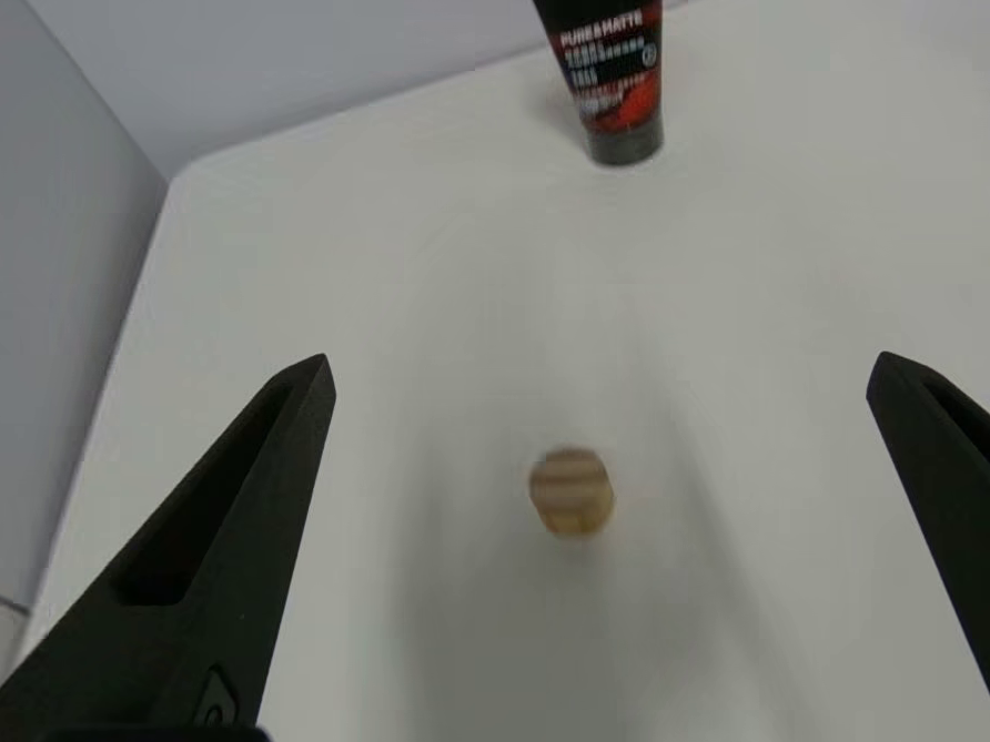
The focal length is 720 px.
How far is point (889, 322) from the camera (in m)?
0.321
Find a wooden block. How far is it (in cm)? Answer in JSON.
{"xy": [573, 495], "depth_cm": 27.9}
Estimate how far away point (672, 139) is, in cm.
44.3
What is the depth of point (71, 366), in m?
0.419
